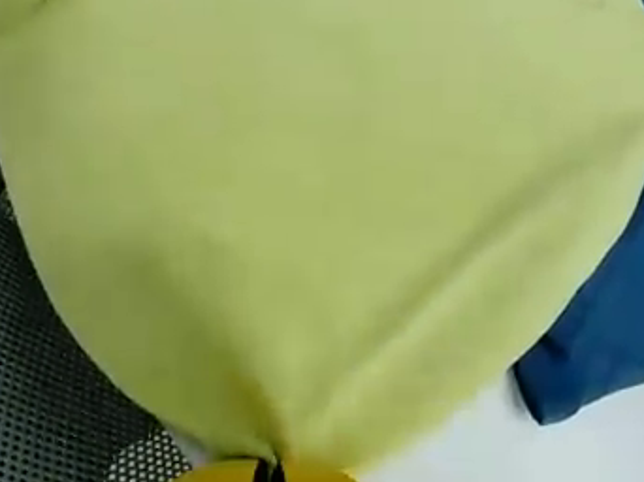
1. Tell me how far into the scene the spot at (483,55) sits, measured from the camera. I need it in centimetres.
roughly 13.7 centimetres
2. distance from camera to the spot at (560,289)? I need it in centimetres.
roughly 11.6 centimetres
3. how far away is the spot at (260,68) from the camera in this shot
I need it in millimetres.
roughly 136 millimetres
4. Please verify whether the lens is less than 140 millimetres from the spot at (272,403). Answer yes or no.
yes
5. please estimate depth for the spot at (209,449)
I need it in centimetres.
roughly 10.6 centimetres
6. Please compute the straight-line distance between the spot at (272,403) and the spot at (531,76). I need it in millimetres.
roughly 155 millimetres
